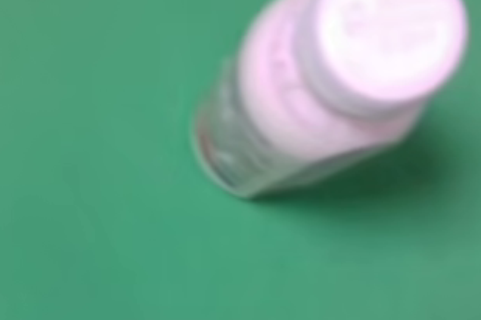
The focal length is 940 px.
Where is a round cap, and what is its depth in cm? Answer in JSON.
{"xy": [383, 30], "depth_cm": 23.4}
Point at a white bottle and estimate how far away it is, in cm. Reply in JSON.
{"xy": [338, 69], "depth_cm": 24.0}
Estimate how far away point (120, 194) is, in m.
0.383
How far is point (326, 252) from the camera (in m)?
0.385
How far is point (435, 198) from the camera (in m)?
0.391
